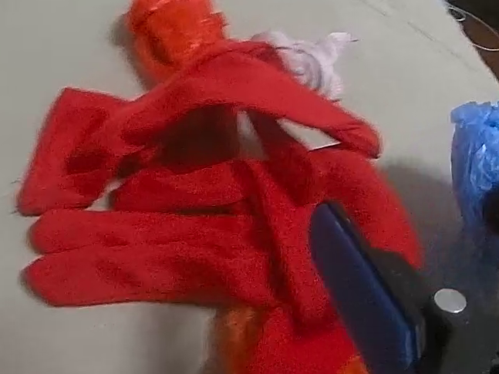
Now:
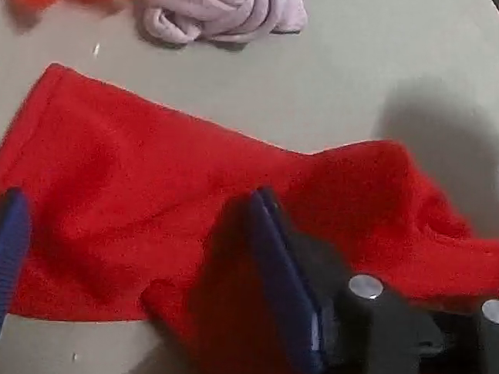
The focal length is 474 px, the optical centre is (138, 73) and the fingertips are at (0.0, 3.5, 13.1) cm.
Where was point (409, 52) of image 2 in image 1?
[423, 118]
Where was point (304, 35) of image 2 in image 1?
[342, 101]
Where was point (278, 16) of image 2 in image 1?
[324, 88]
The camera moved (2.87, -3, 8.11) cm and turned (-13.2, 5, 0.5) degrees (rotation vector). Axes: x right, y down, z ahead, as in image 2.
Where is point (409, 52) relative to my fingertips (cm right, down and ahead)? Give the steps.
In image 1: (423, 118)
Lens distortion: too large to triangulate
Depth ~ 19.5 cm
Right of the camera ~ 12.7 cm
Down from the camera ~ -1.0 cm
Offset = (right, down, depth) - fingertips = (12.7, -1.0, 19.5) - (0.0, 3.5, 13.1) = (12.7, -4.5, 6.4) cm
Would the fingertips close on that exact spot? no
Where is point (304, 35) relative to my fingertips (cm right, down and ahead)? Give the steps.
In image 1: (342, 101)
Lens distortion: too large to triangulate
Depth ~ 19.0 cm
Right of the camera ~ 7.0 cm
Down from the camera ~ -1.6 cm
Offset = (right, down, depth) - fingertips = (7.0, -1.6, 19.0) - (0.0, 3.5, 13.1) = (7.0, -5.1, 5.9) cm
Would the fingertips close on that exact spot? no
